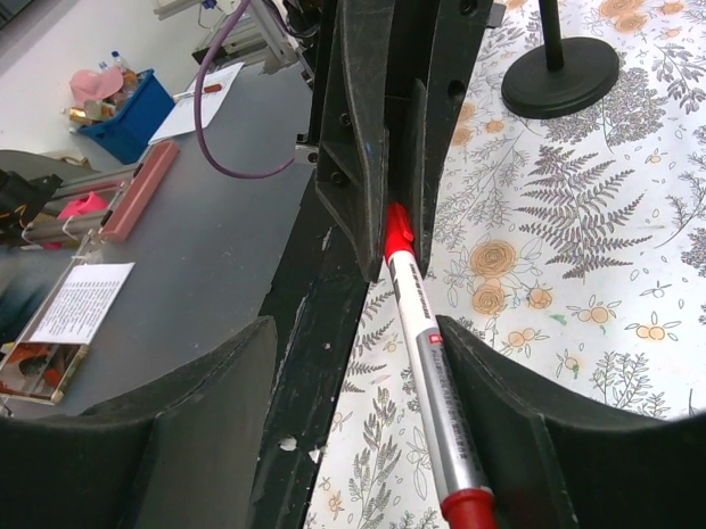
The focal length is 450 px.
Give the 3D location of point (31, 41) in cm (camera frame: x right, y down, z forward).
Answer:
(-143.4, -99.5, 200.3)

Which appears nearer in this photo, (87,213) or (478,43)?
(478,43)

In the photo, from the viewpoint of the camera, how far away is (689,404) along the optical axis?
0.27 metres

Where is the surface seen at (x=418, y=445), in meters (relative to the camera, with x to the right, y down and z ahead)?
(0.048, 0.132, 0.324)

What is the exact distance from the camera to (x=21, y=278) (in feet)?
2.70

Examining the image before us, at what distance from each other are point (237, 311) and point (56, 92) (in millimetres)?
2192

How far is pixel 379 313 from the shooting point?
0.41 meters

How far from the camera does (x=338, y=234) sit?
0.49m

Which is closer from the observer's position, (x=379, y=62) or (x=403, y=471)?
(x=379, y=62)

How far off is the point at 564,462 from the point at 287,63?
86.5cm

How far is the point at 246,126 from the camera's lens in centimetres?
74.1

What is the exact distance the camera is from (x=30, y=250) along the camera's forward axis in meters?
0.88

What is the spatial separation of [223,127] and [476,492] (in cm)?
78.7

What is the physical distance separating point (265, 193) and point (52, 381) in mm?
361

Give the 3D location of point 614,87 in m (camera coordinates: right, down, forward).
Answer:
(0.259, -0.176, 0.438)

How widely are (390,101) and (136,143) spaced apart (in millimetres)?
2214

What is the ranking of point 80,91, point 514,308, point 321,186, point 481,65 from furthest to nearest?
point 80,91 > point 481,65 > point 514,308 > point 321,186

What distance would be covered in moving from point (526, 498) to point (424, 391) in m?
0.04

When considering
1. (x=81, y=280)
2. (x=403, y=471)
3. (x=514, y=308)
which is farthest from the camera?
(x=81, y=280)

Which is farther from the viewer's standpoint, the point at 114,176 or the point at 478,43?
the point at 114,176

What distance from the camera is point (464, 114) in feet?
1.69

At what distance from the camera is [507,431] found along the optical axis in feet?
0.24

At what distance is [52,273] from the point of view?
0.78 m
